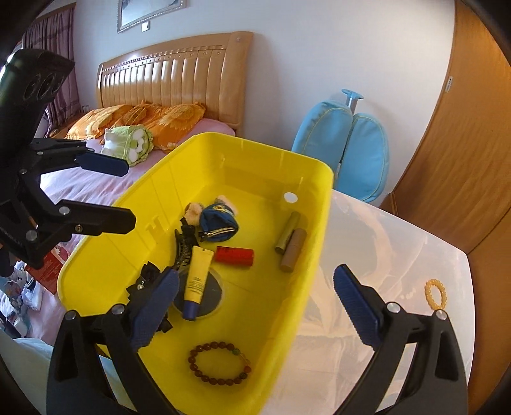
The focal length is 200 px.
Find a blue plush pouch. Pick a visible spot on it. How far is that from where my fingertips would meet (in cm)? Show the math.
Where the fingertips would meet: at (259, 265), depth ≈ 12.9 cm
Blue plush pouch: at (217, 221), depth ≈ 27.5 cm
Forward = object depth − fingertip depth = 27.5 − 12.9 = 14.6 cm
Right of the fingertips ≈ -5.9 cm
Down from the fingertips ≈ -2.4 cm
Total distance = √(forward² + right² + down²) = √(14.6² + (-5.9)² + (-2.4)²) = 15.9 cm
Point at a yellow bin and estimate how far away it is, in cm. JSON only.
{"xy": [258, 314], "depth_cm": 23.6}
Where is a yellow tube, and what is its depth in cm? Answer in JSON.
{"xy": [201, 257], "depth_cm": 24.5}
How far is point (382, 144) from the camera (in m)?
0.64
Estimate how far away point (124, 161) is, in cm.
15.9
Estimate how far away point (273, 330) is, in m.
0.21
